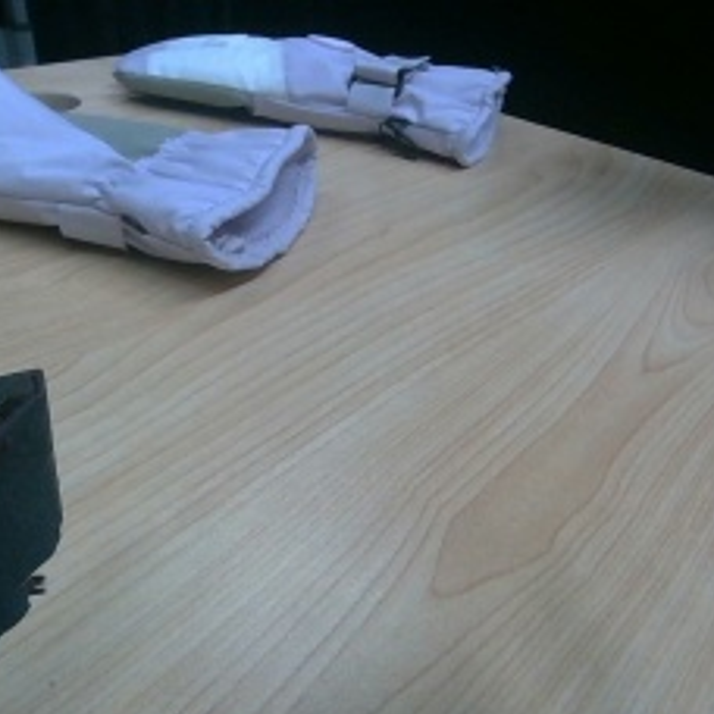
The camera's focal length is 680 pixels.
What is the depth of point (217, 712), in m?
0.129
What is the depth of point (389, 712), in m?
0.132
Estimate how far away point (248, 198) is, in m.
0.249
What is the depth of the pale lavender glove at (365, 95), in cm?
42.9
